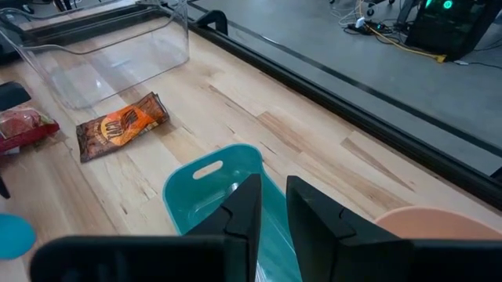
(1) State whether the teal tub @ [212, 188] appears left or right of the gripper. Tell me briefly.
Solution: Left for the teal tub @ [212, 188].
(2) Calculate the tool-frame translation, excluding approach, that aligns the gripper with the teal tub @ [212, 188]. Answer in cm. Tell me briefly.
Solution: The gripper should go 5 centimetres left and 9 centimetres down.
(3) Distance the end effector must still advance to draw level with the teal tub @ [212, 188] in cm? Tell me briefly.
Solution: 15 centimetres forward.
